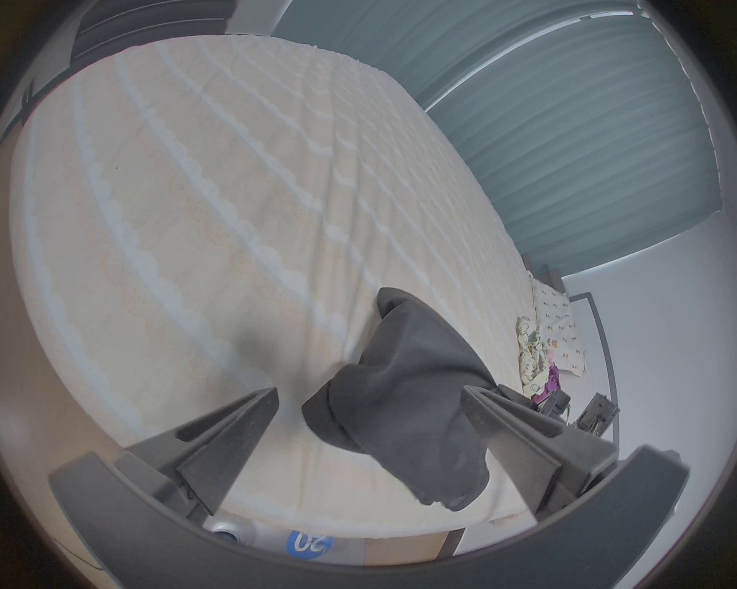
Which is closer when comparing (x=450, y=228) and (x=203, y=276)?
(x=203, y=276)

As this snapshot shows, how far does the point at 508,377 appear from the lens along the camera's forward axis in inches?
17.20

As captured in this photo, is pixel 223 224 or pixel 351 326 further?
pixel 351 326

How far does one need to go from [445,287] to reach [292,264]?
0.253 metres

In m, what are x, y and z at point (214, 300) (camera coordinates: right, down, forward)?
(-0.106, 0.004, 0.117)

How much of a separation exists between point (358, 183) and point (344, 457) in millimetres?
311

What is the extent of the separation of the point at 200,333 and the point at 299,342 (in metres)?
0.072

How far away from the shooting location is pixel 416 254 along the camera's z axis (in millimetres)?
292

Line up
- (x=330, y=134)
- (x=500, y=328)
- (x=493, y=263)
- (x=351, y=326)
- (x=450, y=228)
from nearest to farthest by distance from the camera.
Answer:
(x=351, y=326)
(x=330, y=134)
(x=450, y=228)
(x=500, y=328)
(x=493, y=263)

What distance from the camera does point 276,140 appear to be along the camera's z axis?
18.2 centimetres

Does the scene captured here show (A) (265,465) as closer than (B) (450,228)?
Yes

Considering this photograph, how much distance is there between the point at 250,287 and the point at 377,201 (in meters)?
0.207

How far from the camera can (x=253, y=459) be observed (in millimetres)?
100

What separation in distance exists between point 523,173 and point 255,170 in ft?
5.494

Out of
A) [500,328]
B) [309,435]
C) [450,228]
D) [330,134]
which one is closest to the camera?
[309,435]

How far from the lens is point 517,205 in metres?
1.227

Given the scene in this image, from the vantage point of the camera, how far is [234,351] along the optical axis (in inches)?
4.61

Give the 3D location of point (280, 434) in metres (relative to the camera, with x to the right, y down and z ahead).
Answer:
(-0.063, 0.100, 0.118)

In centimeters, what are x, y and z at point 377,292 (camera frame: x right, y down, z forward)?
(1.0, -0.2, 21.8)

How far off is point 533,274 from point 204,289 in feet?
6.747

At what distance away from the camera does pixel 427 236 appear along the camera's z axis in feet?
1.090

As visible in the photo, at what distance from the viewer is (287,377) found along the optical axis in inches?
5.30

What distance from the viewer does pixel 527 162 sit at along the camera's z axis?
3.213 ft
